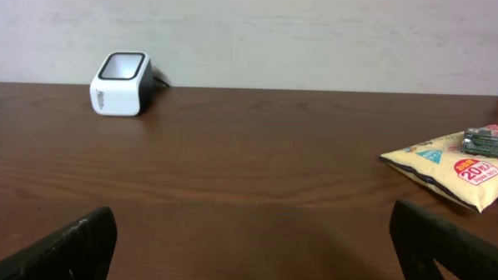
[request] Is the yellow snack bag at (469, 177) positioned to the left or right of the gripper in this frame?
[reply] right
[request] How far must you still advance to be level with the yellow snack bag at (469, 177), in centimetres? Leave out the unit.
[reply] 17.5
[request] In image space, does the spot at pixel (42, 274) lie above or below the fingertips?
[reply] below
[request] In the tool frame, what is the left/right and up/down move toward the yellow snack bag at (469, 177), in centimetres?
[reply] 24.2 to the right, 9.9 down
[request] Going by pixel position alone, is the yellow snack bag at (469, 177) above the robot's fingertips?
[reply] yes
